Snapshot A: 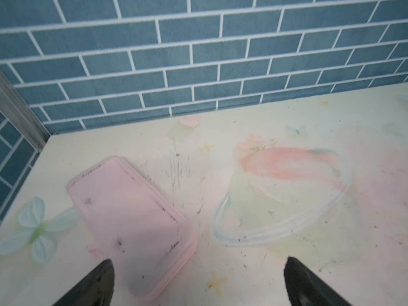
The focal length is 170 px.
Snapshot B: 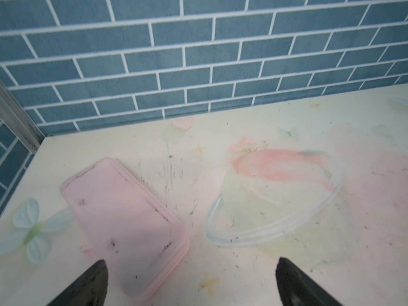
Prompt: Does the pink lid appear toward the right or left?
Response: left

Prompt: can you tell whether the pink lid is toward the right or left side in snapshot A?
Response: left

